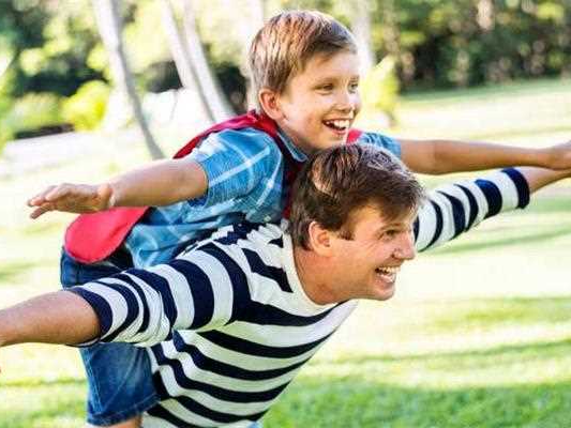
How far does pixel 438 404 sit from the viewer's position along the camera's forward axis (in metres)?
5.11

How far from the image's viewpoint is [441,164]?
318 centimetres

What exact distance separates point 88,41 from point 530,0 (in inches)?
740

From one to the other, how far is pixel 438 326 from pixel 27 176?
55.5 feet

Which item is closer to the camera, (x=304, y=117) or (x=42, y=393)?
(x=304, y=117)

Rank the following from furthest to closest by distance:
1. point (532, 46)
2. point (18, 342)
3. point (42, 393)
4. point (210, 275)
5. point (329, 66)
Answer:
1. point (532, 46)
2. point (42, 393)
3. point (329, 66)
4. point (210, 275)
5. point (18, 342)

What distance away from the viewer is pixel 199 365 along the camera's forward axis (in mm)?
2548

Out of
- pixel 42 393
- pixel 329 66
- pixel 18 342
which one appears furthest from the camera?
pixel 42 393

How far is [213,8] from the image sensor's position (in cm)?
3861

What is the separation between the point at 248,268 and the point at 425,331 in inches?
176

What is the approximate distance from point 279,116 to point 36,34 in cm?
4085

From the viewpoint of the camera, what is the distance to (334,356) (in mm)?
6263

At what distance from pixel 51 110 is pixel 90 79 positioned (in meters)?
27.8

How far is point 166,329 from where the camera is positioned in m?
2.16

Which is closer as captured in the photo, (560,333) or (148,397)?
(148,397)

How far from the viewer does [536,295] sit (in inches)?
309

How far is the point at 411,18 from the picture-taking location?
4744 cm

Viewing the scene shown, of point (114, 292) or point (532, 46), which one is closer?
point (114, 292)

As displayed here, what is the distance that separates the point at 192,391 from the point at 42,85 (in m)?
39.9

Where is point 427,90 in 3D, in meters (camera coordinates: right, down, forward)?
(5.86, -5.09, 48.63)

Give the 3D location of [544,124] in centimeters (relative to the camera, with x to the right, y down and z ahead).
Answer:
(495, -171, 2261)

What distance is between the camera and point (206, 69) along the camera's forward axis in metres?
21.8

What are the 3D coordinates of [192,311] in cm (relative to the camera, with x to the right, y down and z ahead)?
(-17, 18, 221)
